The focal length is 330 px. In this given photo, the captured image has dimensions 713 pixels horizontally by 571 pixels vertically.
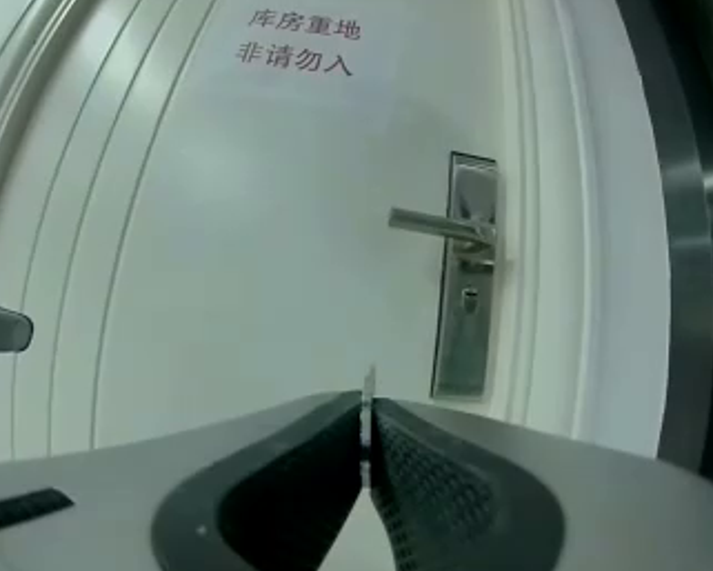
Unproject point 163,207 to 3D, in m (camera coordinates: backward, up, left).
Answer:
(-0.410, 0.097, 0.260)

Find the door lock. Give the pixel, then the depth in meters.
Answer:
(465,289), 0.420 meters

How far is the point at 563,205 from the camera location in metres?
0.40

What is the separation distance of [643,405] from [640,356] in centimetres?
7.5

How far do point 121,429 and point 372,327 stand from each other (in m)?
0.35

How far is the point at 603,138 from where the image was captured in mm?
422

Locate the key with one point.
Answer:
[369,378]

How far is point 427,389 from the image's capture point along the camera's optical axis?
0.41 m

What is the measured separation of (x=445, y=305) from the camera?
420mm

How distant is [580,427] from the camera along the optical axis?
1.189ft

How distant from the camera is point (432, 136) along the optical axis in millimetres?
444

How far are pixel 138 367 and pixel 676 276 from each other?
0.80 metres

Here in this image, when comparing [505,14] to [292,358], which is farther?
[505,14]

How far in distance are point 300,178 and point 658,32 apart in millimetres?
798

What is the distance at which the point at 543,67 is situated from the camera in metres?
0.42

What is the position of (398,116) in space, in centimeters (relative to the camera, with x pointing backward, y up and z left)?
(-44.3, 24.4, -6.0)

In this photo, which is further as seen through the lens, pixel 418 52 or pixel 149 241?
pixel 418 52

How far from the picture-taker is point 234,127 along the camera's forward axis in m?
0.42
